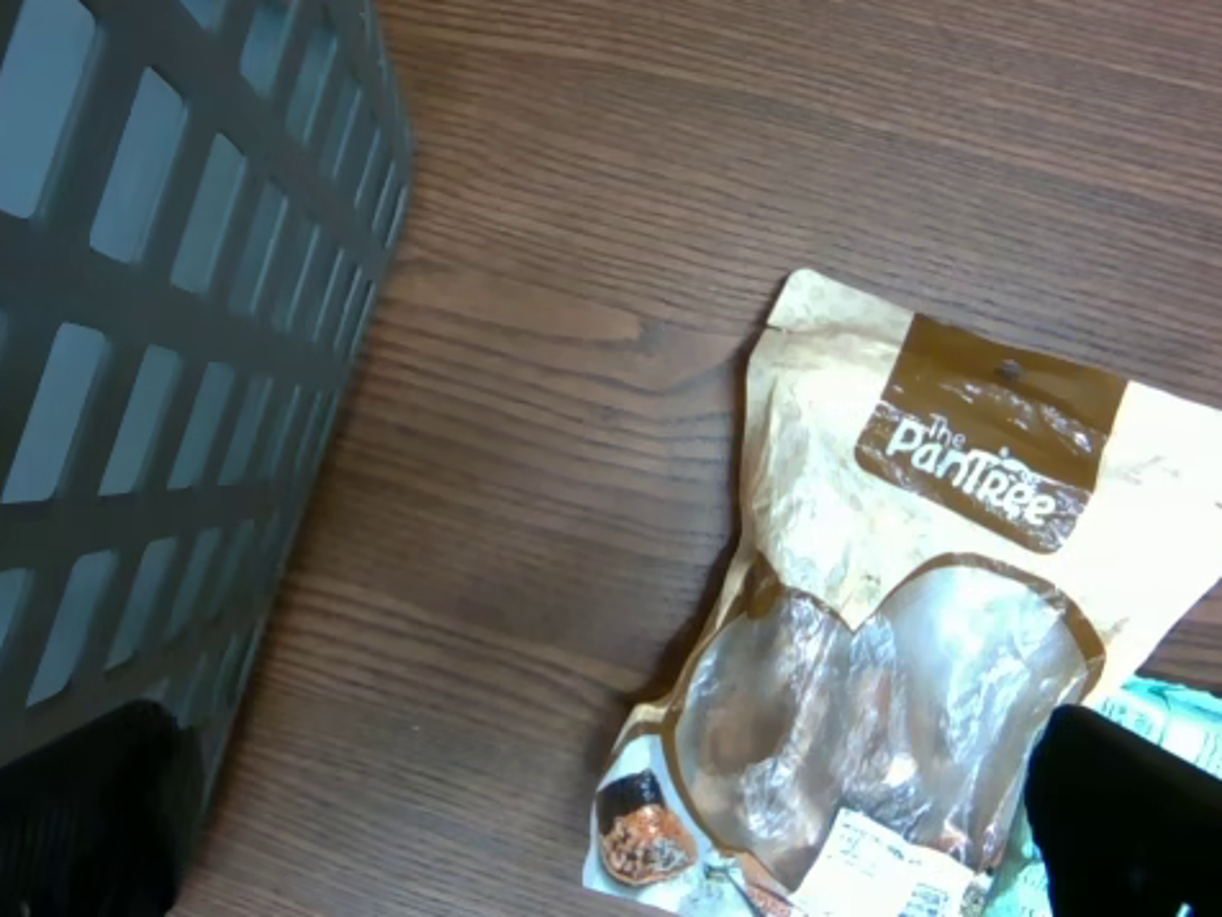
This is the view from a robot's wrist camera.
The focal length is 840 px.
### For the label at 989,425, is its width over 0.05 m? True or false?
True.

